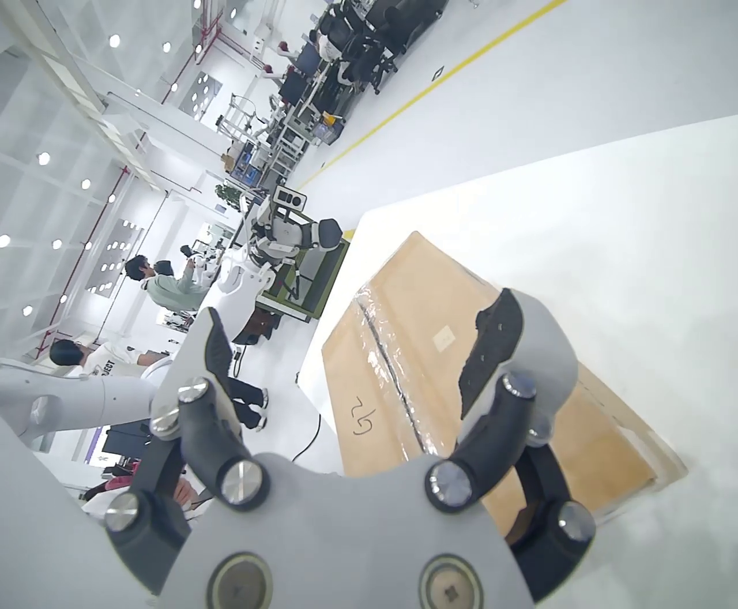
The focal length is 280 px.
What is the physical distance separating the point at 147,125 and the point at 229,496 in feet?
22.558

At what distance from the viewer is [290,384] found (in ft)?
7.404

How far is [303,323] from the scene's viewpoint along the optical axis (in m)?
2.552

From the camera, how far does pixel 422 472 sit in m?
0.060

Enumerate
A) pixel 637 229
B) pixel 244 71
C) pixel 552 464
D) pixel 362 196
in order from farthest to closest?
pixel 244 71, pixel 362 196, pixel 637 229, pixel 552 464

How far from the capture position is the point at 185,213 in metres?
6.007

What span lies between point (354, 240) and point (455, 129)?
1.580 meters

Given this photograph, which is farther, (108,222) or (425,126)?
(108,222)

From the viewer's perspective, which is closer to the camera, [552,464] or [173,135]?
[552,464]

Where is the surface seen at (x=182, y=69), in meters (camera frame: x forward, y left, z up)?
(5.504, 3.795, 4.833)

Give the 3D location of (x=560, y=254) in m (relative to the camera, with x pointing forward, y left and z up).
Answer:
(0.349, -0.268, 0.052)

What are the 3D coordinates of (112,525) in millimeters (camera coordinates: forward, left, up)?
(52, 53, -50)

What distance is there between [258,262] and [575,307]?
1.616ft

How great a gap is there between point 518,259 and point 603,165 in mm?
168

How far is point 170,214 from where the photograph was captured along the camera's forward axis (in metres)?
5.905

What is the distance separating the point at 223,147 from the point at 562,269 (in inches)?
252.45

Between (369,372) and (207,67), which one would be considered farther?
(207,67)

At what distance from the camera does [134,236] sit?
5.699 m

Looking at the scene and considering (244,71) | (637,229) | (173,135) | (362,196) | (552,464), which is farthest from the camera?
(244,71)

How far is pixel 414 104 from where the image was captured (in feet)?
8.826

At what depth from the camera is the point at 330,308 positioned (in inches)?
33.29

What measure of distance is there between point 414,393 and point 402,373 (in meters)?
0.028

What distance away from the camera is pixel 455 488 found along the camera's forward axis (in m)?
0.055
